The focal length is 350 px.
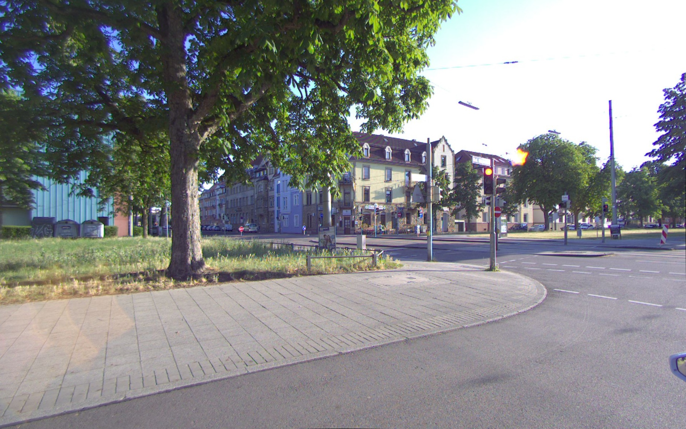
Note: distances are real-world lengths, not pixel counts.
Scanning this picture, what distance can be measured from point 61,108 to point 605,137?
37302 millimetres

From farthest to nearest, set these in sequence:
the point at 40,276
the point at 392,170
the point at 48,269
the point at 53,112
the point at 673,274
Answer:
the point at 392,170 → the point at 53,112 → the point at 673,274 → the point at 48,269 → the point at 40,276

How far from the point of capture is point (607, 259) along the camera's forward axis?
12.9 metres

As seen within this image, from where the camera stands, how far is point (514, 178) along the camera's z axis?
61612mm

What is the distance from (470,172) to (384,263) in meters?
42.3

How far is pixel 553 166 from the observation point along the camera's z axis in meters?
56.3

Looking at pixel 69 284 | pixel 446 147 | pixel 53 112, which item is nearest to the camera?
pixel 69 284

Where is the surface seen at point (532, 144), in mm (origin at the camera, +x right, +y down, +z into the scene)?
(30579, -11386, 57659)

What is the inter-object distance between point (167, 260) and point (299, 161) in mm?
5522

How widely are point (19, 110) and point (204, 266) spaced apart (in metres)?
6.37

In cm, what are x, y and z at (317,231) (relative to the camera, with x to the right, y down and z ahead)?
(-109, 53, 1388)

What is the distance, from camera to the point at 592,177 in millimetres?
60692

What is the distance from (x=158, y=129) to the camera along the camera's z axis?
993 centimetres

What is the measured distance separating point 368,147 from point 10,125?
51456 millimetres

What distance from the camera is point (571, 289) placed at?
7.59 meters

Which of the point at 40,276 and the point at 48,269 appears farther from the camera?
the point at 48,269

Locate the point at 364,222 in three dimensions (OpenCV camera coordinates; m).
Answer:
(3.06, 0.76, 56.62)

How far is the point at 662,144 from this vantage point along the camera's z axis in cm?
3105

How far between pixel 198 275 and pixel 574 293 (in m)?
7.88

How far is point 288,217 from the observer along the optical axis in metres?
70.5

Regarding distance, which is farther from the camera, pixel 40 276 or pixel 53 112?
pixel 53 112

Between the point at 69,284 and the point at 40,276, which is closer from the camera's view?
the point at 69,284

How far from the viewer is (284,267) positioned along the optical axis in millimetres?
8847
